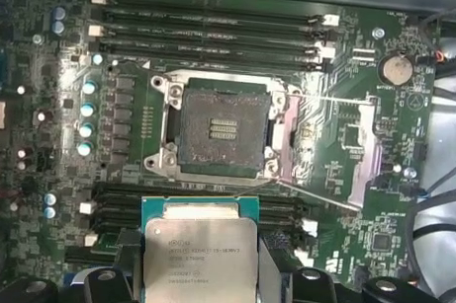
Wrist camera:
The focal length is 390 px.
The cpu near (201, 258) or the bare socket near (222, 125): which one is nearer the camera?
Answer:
The cpu.
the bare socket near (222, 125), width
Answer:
About 8.6 cm.
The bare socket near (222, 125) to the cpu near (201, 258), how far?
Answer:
About 13.2 cm.
